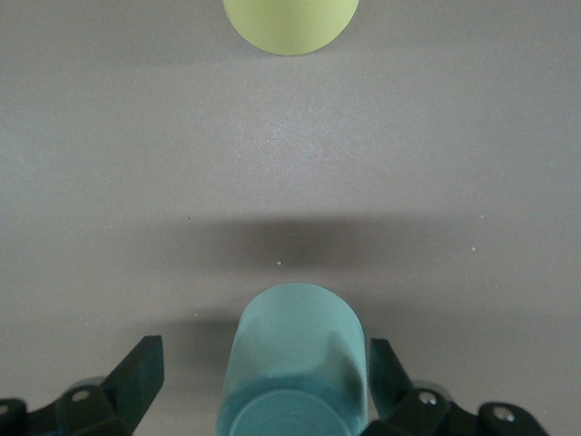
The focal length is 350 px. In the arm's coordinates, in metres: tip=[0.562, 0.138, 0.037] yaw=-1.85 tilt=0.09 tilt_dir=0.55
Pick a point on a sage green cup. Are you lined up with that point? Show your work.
Sage green cup: pixel (295, 364)
Spot straight below the gripper: (269, 347)
Offset right in the image ≈ 0.014 m
Offset up in the image ≈ 0.010 m (as if seen from straight overhead; perspective puts the point's pixel below the landing spot)
Image right, in the arm's axes = (cos(yaw), sin(yaw)) = (cos(-1.85), sin(-1.85)) = (-0.276, -0.961)
Image up, in the arm's axes = (-sin(yaw), cos(yaw)) = (0.961, -0.276)
Move = offset right × image right + offset up × image up = 0.014 × (-0.276, -0.961) + 0.010 × (0.961, -0.276) = (0.006, -0.016) m
Goal = tip + move = (0.562, 0.138) + (0.006, -0.016) = (0.568, 0.122) m
Distance to move = √(0.006² + (-0.016)²) = 0.017 m
Lined up (within 0.02 m)? 0.017 < 0.02, so yes
